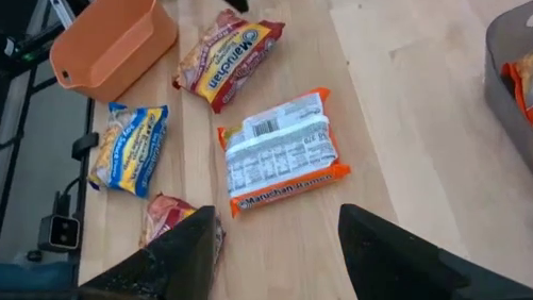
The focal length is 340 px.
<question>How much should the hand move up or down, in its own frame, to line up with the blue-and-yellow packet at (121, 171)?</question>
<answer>It's 12.4 cm down.</answer>
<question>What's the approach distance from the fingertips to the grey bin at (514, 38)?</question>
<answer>About 21.2 cm along the axis.</answer>
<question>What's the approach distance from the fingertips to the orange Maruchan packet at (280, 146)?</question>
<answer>About 26.0 cm along the axis.</answer>
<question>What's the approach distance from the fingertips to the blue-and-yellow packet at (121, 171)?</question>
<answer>About 33.8 cm along the axis.</answer>
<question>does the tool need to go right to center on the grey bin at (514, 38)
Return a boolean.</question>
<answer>true</answer>
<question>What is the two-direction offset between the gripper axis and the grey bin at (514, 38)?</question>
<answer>It's 22.1 cm right and 5.1 cm up.</answer>
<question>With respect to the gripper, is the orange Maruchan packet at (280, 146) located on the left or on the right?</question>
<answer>I'm going with right.</answer>
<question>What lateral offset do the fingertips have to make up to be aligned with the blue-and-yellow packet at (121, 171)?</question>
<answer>Around 17.6 cm left.</answer>
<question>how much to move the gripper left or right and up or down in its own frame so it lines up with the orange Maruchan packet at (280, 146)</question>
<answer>Move 3.0 cm right and 6.1 cm down.</answer>
